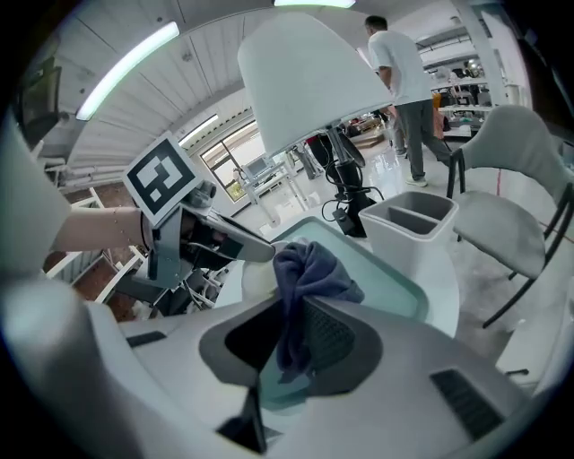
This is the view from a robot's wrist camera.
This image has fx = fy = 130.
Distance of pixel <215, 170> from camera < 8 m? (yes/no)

yes

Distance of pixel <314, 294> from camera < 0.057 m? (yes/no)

no

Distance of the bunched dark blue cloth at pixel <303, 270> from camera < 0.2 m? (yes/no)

yes

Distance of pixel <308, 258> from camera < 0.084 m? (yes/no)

no

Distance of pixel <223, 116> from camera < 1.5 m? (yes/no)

no

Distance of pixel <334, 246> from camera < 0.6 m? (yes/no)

yes

